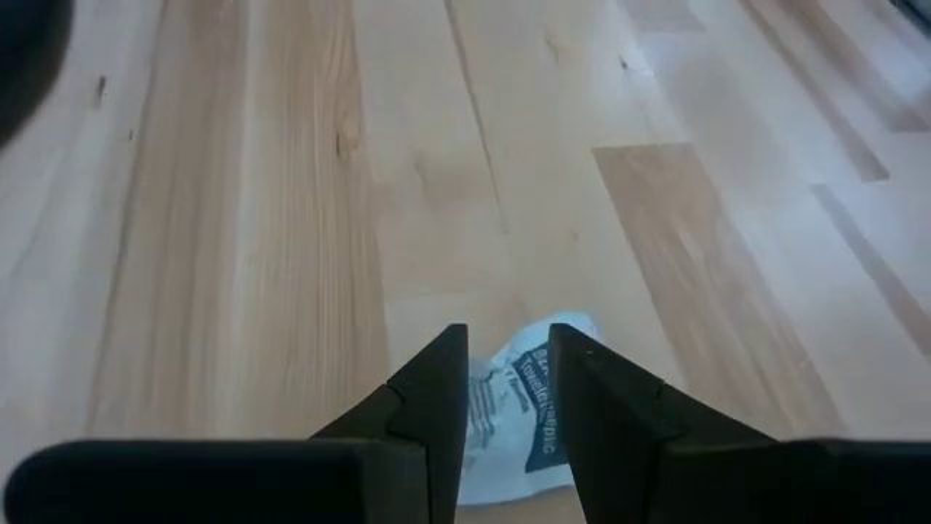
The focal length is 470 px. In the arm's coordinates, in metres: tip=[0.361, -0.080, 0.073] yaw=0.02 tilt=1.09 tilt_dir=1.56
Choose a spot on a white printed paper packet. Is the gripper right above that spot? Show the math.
White printed paper packet: at (515, 465)
Going straight down, the gripper lands at: (501, 397)
Error right in the image ≈ 0.004 m
Error up in the image ≈ -0.016 m
Image right, in the arm's axes = (cos(yaw), sin(yaw)) = (cos(0.02), sin(0.02)) = (1.000, 0.020)
Image up, in the arm's axes = (-sin(yaw), cos(yaw)) = (-0.020, 1.000)
Move = error right * image right + error up * image up = 0.004 * (1.000, 0.020) + (-0.016) * (-0.020, 1.000) = (0.004, -0.016) m
New position = tip + move = (0.361, -0.080) + (0.004, -0.016) = (0.365, -0.096) m
Length of the move = sqrt(0.004^2 + (-0.016)^2) = 0.016 m
Lined up (within 0.02 m)? 0.016 < 0.02, so yes
